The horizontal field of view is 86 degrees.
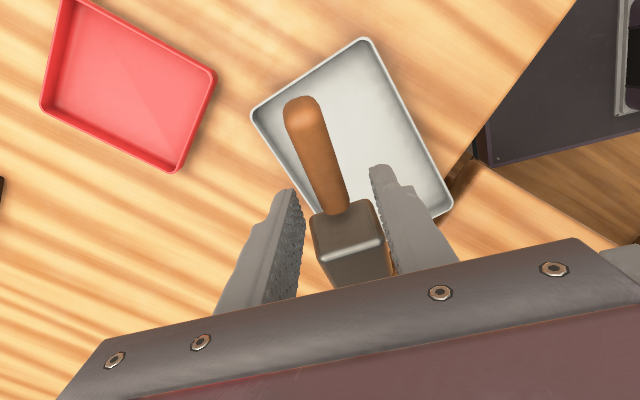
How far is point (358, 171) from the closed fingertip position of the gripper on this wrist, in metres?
0.236

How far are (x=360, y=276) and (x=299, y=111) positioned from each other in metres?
0.113

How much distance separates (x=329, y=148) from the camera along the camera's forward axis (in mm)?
147

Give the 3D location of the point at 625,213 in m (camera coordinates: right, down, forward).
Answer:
(1.081, 0.048, 1.206)

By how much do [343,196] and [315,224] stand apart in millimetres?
34

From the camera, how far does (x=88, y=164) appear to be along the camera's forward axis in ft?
1.394

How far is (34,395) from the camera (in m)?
0.595

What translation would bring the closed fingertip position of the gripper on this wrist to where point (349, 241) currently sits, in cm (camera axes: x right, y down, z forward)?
(0.7, 2.4, -0.1)

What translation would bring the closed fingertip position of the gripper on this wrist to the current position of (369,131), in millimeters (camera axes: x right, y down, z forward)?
(49, -78, 211)

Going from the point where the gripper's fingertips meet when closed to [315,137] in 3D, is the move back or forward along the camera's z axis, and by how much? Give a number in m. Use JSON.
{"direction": "back", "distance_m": 0.048}

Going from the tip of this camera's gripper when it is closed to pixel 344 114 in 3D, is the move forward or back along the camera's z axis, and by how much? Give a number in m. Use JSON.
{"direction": "forward", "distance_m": 0.204}

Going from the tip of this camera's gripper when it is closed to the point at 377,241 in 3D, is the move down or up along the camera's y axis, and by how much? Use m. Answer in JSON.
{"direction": "down", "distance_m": 0.024}

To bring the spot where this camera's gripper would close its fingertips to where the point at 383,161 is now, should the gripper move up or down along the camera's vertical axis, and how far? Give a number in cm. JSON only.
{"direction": "up", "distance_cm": 4.5}

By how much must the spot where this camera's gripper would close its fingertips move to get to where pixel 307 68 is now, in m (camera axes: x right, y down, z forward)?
(-0.023, -0.143, 0.189)

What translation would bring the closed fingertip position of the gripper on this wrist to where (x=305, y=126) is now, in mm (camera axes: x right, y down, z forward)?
(-14, -27, -52)

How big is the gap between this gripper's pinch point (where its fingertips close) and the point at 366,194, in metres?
0.247

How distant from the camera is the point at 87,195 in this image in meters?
0.442

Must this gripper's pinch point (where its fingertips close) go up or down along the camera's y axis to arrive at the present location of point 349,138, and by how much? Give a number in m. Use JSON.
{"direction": "up", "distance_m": 0.071}

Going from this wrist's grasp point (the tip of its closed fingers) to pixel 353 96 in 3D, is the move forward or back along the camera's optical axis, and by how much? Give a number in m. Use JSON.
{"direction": "forward", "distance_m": 0.196}
